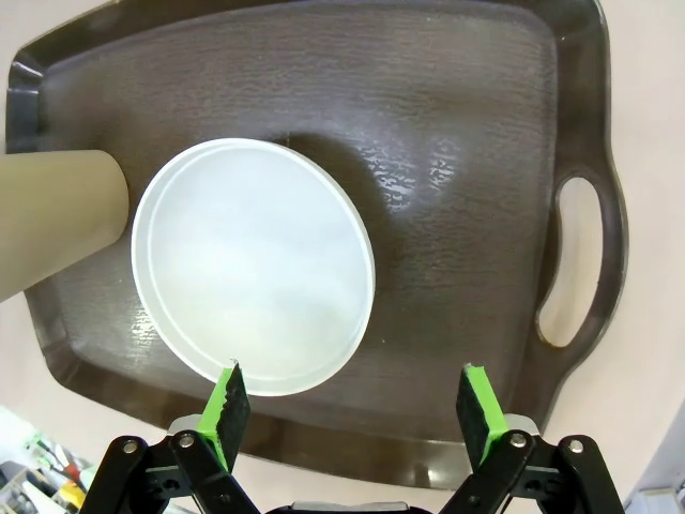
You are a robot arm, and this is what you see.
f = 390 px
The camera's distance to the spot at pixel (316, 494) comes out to 10.7 inches.
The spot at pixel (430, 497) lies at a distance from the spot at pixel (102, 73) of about 14.9 inches.
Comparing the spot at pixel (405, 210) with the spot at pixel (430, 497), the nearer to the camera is the spot at pixel (405, 210).
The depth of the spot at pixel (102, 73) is 7.8 inches.
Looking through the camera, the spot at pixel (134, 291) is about 9.4 inches away.
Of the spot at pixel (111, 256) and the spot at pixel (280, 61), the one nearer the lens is the spot at pixel (280, 61).
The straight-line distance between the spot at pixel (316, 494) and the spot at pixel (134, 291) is 8.1 inches.
